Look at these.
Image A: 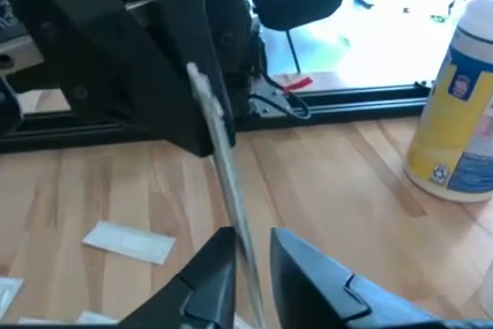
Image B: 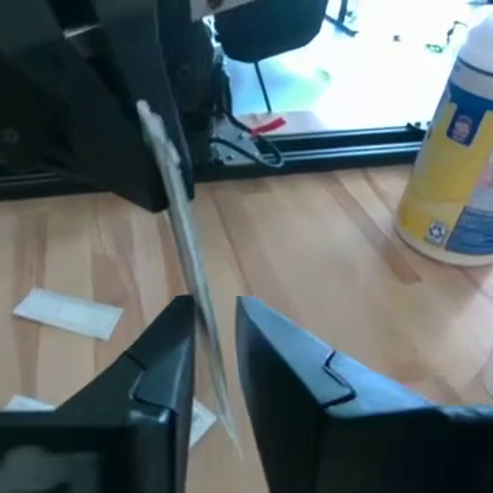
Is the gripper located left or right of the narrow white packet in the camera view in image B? Right
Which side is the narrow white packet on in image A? Left
